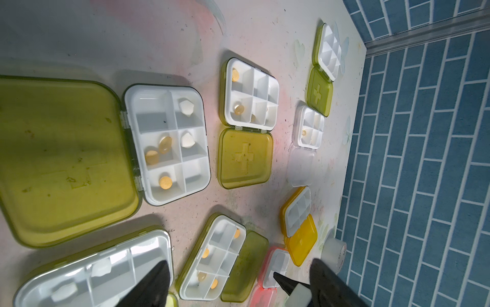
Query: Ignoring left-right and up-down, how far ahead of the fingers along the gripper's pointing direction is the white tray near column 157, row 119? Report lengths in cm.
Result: 7.9 cm.
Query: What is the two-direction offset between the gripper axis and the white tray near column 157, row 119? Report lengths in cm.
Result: Left 6.8 cm, up 5.5 cm.
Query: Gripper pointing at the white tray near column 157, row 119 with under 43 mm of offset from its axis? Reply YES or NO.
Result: NO.
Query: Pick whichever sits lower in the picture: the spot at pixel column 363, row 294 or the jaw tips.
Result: The spot at pixel column 363, row 294.
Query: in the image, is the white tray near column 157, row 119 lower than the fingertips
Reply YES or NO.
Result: NO.
